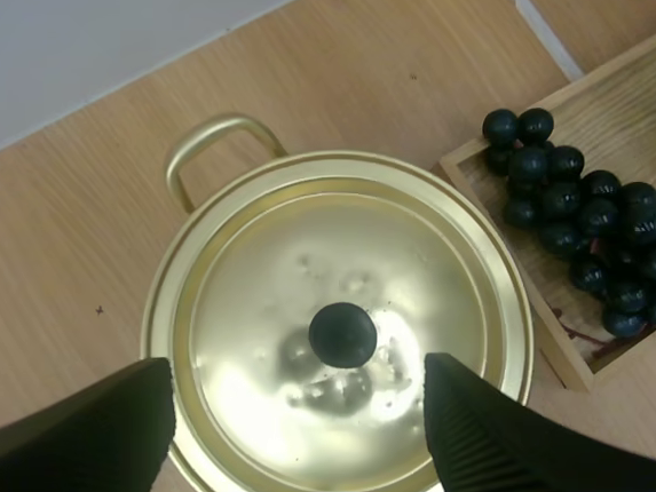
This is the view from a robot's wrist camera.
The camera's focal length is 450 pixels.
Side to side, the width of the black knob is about 1.0 inches.
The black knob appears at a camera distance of 6.7 inches.
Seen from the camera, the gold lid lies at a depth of 7.5 inches.
